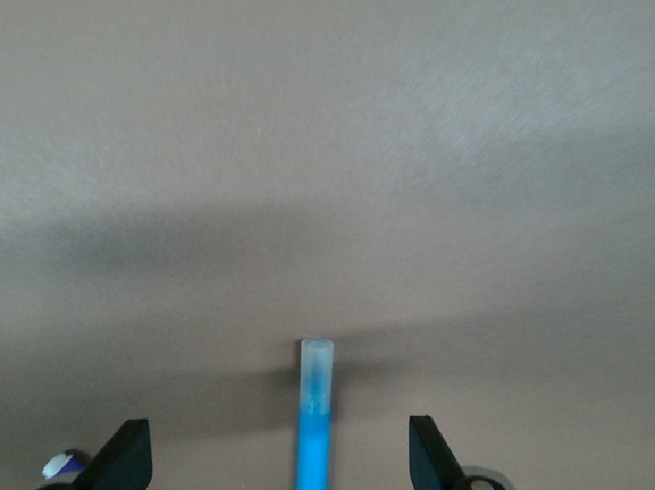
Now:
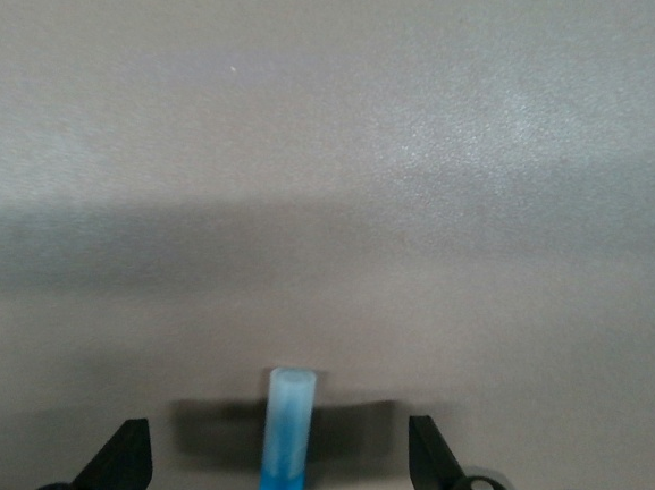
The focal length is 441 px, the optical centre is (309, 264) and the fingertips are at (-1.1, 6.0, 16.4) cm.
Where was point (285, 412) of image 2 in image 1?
[313, 371]
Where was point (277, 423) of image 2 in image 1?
[308, 378]
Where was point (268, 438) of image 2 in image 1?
[302, 390]
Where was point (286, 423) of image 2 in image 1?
[314, 379]
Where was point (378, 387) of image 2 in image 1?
[388, 348]
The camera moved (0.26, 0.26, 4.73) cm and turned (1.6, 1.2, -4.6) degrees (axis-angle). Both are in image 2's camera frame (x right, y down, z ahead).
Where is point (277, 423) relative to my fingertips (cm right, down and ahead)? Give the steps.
Same point in image 1: (308, 378)
Lens distortion: small
With the camera's turn undone = (308, 378) rotated by (-1.6, -1.2, 4.6) degrees = (289, 390)
Shift in y = 390 - 423 = -33 px
Pixels from centre = 390 - 264 = 126 px
Depth = (focal length * move down - pixels from centre * move ahead) / shift = (441 * 0.26 - 126 * 4.73) / (-33) = (114.66 - 595.98) / (-33) = -481.32 / (-33) = 14.6 cm
Right of the camera = (x - centre x) * depth / focal length = (277 - 309) * 14.6 / 441 = -1.1 cm
Down from the camera = (y - centre y) * depth / focal length = (423 - 264) * 14.6 / 441 = 5.3 cm
From the fingertips = (right, down, depth) - fingertips = (-1.1, 5.3, 14.6) - (-1.1, 6.0, 16.4) = (0.0, -0.7, -1.8) cm
Between the fingers? yes
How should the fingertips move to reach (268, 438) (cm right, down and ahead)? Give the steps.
Same point in image 1: (302, 390)
Lens distortion: small
With the camera's turn undone = (302, 390) rotated by (-1.6, -1.2, 4.6) degrees = (282, 402)
Shift in y = 402 - 438 = -36 px
Pixels from centre = 402 - 264 = 138 px
Depth = (focal length * move down - pixels from centre * move ahead) / shift = (441 * 0.26 - 138 * 4.73) / (-36) = (114.66 - 652.74) / (-36) = -538.08 / (-36) = 14.9 cm
Right of the camera = (x - centre x) * depth / focal length = (268 - 309) * 14.9 / 441 = -1.4 cm
Down from the camera = (y - centre y) * depth / focal length = (438 - 264) * 14.9 / 441 = 5.9 cm
From the fingertips = (right, down, depth) - fingertips = (-1.4, 5.9, 14.9) - (-1.1, 6.0, 16.4) = (-0.3, -0.1, -1.5) cm
Between the fingers? yes
